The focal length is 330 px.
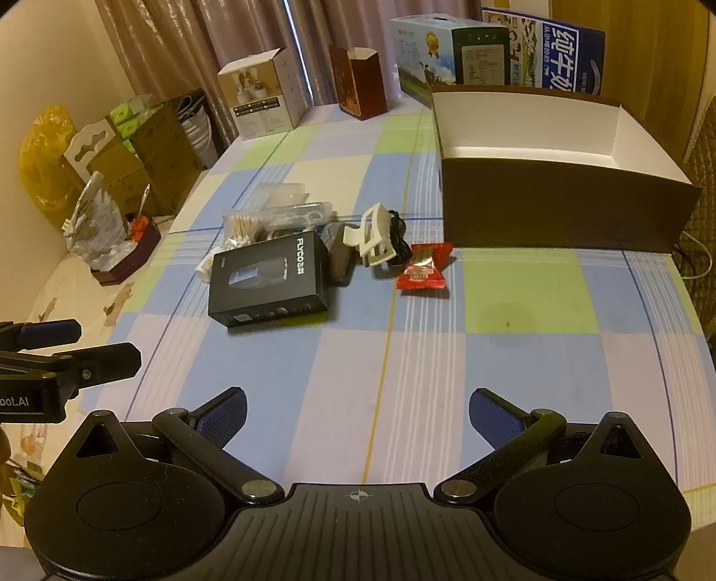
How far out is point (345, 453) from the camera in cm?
26.6

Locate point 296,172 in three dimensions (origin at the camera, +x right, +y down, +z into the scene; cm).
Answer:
(-10.9, -21.0, 57.0)

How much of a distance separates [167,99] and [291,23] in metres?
0.84

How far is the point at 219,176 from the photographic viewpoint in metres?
0.63

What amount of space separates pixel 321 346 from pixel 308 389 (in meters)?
0.05

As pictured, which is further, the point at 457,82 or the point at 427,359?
the point at 457,82

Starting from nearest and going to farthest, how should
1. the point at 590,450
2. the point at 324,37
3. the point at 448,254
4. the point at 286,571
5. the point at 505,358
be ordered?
the point at 286,571 → the point at 590,450 → the point at 505,358 → the point at 448,254 → the point at 324,37

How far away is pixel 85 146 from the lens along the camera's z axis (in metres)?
1.04

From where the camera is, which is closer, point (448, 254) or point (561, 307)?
point (561, 307)

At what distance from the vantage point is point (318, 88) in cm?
138.5

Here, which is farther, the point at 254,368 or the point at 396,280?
the point at 396,280

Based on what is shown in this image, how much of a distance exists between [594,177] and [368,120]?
1.642 feet

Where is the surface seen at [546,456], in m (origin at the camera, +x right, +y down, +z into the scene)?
(0.048, 0.042, 0.069)

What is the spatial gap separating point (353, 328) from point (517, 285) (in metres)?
0.18

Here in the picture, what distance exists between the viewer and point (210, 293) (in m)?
0.34

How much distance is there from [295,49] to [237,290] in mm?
1431

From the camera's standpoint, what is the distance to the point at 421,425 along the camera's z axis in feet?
0.89

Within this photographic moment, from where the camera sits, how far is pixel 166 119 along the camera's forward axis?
114.9 cm

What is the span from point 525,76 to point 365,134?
0.38 meters

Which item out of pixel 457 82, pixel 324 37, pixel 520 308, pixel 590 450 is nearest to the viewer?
pixel 590 450

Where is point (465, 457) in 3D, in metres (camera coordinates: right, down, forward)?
(0.089, 0.136, 0.244)

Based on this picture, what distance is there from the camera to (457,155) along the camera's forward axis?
20.26 inches

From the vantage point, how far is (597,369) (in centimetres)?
26.2
